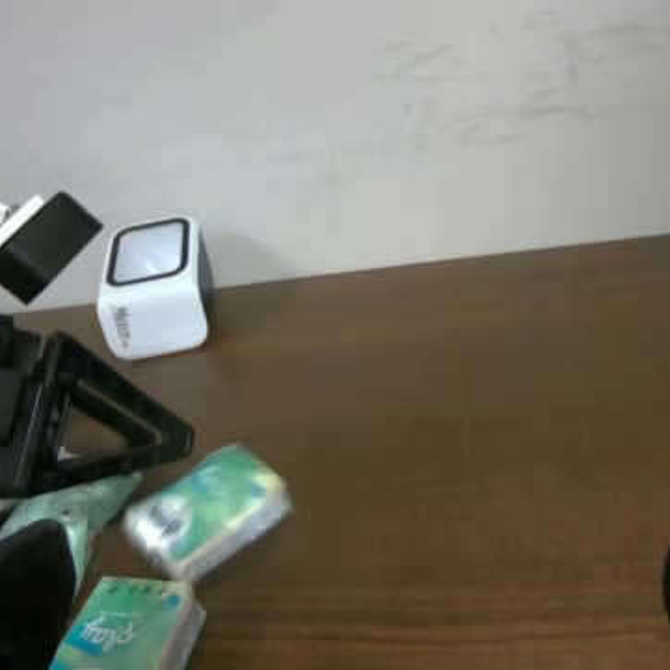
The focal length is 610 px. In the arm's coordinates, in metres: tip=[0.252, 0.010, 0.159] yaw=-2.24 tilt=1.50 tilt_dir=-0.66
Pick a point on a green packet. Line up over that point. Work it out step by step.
Green packet: at (140, 616)
Going straight down, the gripper lands: below the image
Offset right in the image ≈ -0.125 m
Offset up in the image ≈ 0.105 m
Image right, in the arm's axes = (cos(yaw), sin(yaw)) = (cos(-2.24), sin(-2.24)) = (-0.620, -0.784)
Image up, in the arm's axes = (-sin(yaw), cos(yaw)) = (0.784, -0.620)
Move = offset right * image right + offset up * image up = -0.125 * (-0.620, -0.784) + 0.105 * (0.784, -0.620) = (0.160, 0.033) m
Goal = tip + move = (0.252, 0.010) + (0.160, 0.033) = (0.412, 0.043) m
Length of the move = sqrt(0.160^2 + 0.033^2) = 0.163 m
Lined up before moving (within 0.02 m)? 0.163 >= 0.02, so no
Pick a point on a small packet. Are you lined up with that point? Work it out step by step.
Small packet: at (190, 527)
Going straight down, the gripper lands: below the image
Offset right in the image ≈ -0.115 m
Offset up in the image ≈ 0.155 m
Image right, in the arm's axes = (cos(yaw), sin(yaw)) = (cos(-2.24), sin(-2.24)) = (-0.620, -0.784)
Image up, in the arm's axes = (-sin(yaw), cos(yaw)) = (0.784, -0.620)
Move = offset right * image right + offset up * image up = -0.115 * (-0.620, -0.784) + 0.155 * (0.784, -0.620) = (0.193, -0.006) m
Goal = tip + move = (0.252, 0.010) + (0.193, -0.006) = (0.445, 0.004) m
Length of the move = sqrt(0.193^2 + (-0.006)^2) = 0.193 m
Lined up (within 0.02 m)? 0.193 >= 0.02, so no
